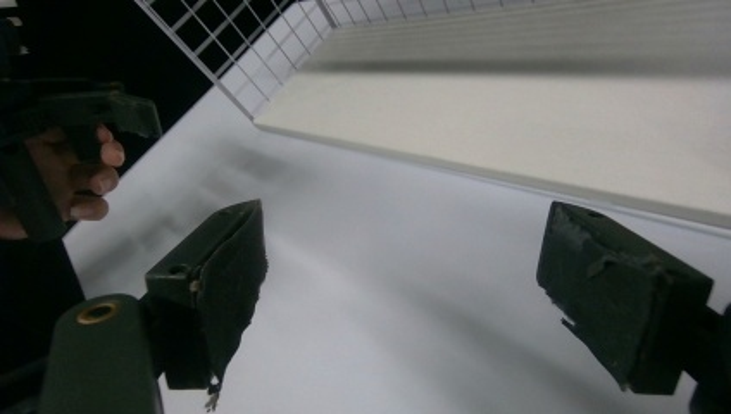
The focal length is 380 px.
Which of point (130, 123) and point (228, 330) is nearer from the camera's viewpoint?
point (228, 330)

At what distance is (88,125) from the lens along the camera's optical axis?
10.31 inches

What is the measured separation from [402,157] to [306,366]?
0.482 ft

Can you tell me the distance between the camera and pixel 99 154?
10.85 inches

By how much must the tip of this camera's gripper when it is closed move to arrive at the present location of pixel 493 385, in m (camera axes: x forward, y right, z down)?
(0.046, 0.046, 0.069)

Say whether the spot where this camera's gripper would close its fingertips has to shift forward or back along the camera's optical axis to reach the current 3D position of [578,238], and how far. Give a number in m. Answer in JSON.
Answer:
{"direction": "back", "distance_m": 0.031}

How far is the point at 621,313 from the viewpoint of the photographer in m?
0.070

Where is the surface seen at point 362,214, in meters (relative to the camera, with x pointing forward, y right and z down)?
(0.257, -0.001, 0.006)

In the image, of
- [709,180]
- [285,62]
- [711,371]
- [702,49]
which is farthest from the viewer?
[285,62]

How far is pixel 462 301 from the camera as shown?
0.187 metres

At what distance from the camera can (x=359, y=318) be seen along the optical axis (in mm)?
210

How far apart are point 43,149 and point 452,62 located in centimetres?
31.5

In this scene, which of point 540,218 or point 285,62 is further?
point 285,62

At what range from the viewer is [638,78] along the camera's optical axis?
0.196 metres

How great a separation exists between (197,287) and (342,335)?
0.511 ft

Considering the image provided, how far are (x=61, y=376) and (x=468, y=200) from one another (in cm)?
20.0

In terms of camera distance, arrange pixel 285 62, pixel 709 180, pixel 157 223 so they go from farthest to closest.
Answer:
1. pixel 285 62
2. pixel 157 223
3. pixel 709 180

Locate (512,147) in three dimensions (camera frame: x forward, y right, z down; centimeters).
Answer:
(21.1, 8.3, -3.3)

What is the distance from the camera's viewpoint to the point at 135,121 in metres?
0.252

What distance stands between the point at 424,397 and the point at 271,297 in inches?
4.97

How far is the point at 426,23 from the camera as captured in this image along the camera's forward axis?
0.342 meters

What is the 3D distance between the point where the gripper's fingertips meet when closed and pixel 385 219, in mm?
132

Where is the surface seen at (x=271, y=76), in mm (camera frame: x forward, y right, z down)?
(484, -121, -168)

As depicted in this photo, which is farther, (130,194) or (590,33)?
(130,194)

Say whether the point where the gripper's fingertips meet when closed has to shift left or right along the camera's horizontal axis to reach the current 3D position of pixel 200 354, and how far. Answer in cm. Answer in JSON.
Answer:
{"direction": "left", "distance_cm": 3.9}

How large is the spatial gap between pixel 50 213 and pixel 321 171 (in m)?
0.203

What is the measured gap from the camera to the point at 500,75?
250mm
